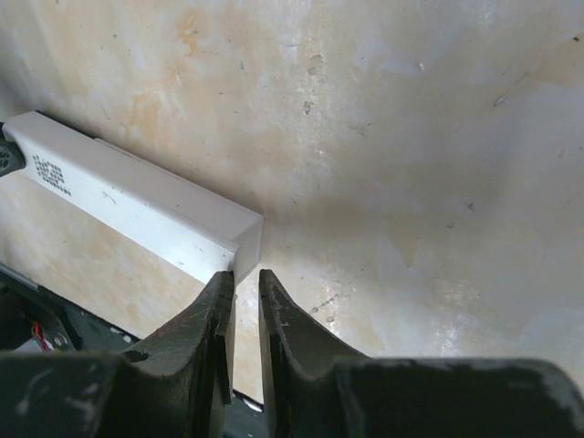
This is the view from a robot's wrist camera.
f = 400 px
Question: Tell me the distance from the viewpoint to the spot at <397, 111>. In millimetres, please.
Answer: The range from the camera to the spot at <397, 111> is 111 mm.

Question: Tell which is farther away: the spot at <36, 92> or the spot at <320, 252>.
Answer: Of the spot at <36, 92> and the spot at <320, 252>, the one with the larger depth is the spot at <36, 92>.

Question: From the camera's point of view, is the spot at <465, 100> or the spot at <457, 336> farther away?
Answer: When the spot at <457, 336> and the spot at <465, 100> are compared by camera distance, the farther is the spot at <457, 336>.

Question: How far is the spot at <425, 94> from where the picture was taken (millimetres)?
Answer: From where the picture was taken, the spot at <425, 94> is about 105 mm away.

Question: distance from the spot at <397, 111> to the spot at <320, 252> (millimetres)?
Answer: The distance of the spot at <397, 111> from the spot at <320, 252> is about 61 mm.

Question: If I drew a straight line from the spot at <425, 94> to the spot at <469, 68>, how long would it be (millimetres)?
Answer: In the real scene, the spot at <425, 94> and the spot at <469, 68> are separated by 11 mm, point to point.

Question: How far back from the lens is the spot at <469, 68> (millimetres)?
Answer: The spot at <469, 68> has a depth from the camera of 98 mm.

